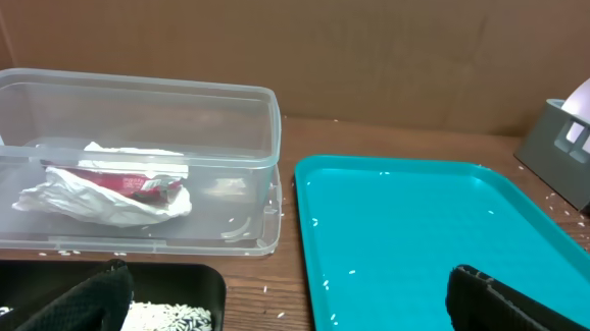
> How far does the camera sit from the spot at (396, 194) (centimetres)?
43.1 cm
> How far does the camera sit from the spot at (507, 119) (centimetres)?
63.2 cm
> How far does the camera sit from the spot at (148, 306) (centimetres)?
25.6 cm
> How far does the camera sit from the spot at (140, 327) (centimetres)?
24.1 cm
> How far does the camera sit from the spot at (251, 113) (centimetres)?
42.3 cm
